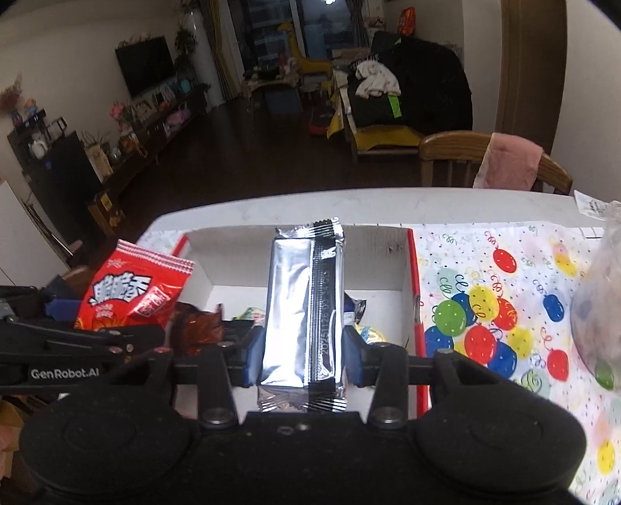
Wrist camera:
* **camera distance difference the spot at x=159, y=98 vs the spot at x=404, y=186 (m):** 1.3
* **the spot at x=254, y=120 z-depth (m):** 3.1
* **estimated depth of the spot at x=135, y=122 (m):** 2.5
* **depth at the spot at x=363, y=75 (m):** 1.5
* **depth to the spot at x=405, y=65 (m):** 1.4
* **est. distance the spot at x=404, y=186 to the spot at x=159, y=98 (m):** 3.3
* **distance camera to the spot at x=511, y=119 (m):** 1.5
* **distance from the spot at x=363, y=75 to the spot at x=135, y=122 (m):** 2.5
